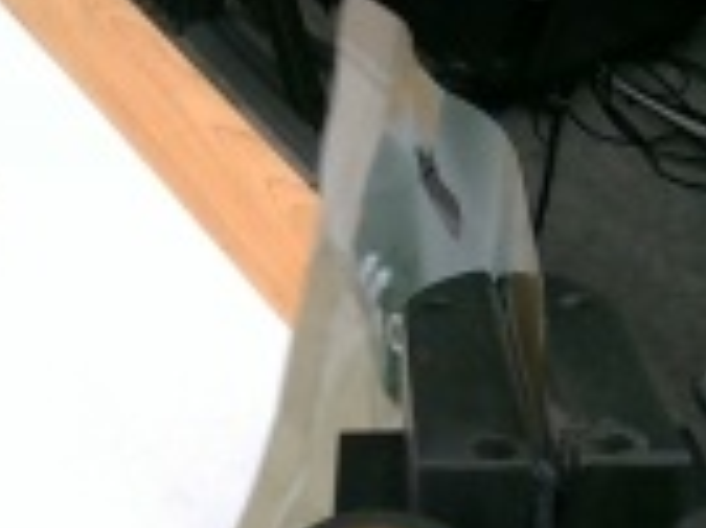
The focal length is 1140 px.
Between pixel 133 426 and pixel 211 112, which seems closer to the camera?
pixel 133 426

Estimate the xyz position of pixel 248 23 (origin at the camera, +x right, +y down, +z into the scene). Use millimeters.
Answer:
(-158, -369, 1762)

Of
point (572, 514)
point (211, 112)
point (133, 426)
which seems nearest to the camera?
point (572, 514)

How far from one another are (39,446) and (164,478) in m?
0.041

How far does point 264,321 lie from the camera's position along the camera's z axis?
0.433 m

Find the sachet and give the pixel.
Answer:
(394,222)

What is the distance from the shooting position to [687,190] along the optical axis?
1.815 meters

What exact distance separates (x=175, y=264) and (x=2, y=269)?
63 mm

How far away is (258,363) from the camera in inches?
16.40

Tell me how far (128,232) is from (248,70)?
1.291 metres

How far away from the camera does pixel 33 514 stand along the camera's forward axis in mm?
351

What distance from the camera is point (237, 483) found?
378mm

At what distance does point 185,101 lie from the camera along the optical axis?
1.783 ft

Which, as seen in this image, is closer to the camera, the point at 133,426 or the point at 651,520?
the point at 651,520

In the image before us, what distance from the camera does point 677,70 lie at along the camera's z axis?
6.818 ft

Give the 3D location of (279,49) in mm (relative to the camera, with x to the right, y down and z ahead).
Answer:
(-102, -304, 1626)

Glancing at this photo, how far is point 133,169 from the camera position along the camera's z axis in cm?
47.6

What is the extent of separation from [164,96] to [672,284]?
1224 millimetres
